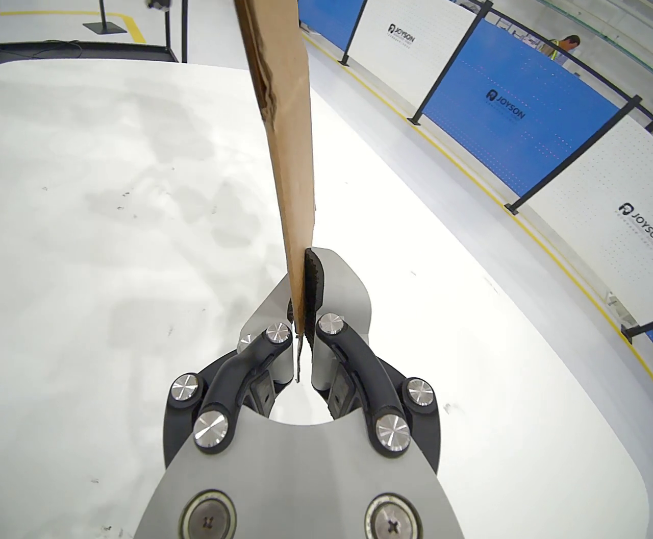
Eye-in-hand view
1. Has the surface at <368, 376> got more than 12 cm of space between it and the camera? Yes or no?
no
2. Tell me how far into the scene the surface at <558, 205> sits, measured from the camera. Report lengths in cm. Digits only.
185.5
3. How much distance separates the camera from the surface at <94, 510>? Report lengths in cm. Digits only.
13.2
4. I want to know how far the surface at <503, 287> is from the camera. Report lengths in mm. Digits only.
1449
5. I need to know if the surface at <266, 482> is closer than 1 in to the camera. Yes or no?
no
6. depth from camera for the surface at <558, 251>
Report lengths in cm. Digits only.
195.1
